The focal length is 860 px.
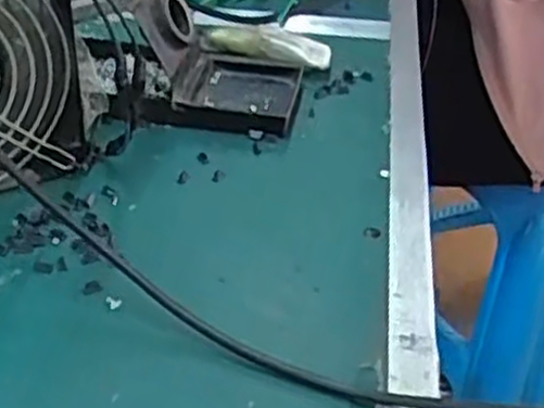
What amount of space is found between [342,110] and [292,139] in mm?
52

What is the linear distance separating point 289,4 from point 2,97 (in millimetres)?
294

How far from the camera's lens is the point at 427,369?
367mm

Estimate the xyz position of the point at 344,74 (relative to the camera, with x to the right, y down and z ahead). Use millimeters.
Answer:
(49, -88, 578)

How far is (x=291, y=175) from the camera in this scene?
48.8 cm

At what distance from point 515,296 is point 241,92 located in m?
0.715

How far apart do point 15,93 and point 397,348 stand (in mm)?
225

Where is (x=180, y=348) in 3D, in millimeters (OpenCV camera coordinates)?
(-39, 62, 371)

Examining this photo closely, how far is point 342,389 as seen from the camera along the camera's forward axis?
0.354 m

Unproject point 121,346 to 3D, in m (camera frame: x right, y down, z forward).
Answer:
(-0.066, 0.062, 0.375)

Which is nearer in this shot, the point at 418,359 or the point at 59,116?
the point at 418,359

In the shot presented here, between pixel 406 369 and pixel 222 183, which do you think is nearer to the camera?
pixel 406 369

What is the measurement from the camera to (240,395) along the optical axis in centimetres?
35.4

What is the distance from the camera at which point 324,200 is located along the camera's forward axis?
1.541 feet

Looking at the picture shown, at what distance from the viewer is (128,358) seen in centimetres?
37.0

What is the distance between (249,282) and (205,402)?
0.072 metres

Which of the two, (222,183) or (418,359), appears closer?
(418,359)

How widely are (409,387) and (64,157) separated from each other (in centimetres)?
22.3

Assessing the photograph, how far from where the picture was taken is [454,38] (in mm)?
881

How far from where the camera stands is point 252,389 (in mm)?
356

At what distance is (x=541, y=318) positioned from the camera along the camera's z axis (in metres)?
1.156
